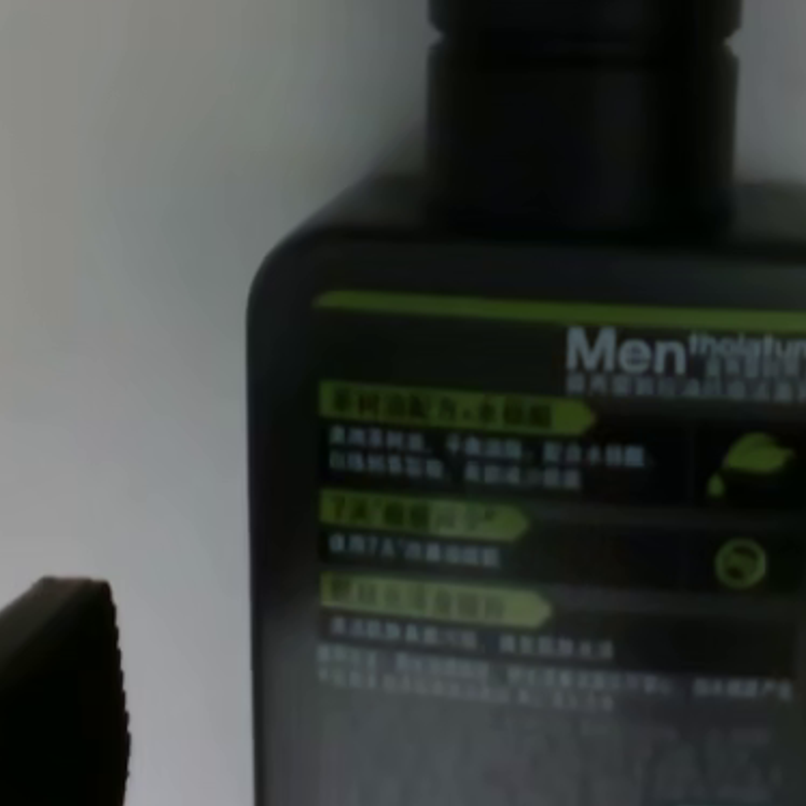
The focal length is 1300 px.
the black pump cap at pixel column 582, row 35 gripper-relative location (centimetres; count right and down and forward as positive): (0.4, -5.0, 2.3)
the dark-green bottle at pixel column 565, row 485 gripper-relative location (centimetres; positive means right and down and forward): (0.3, -1.0, 0.8)
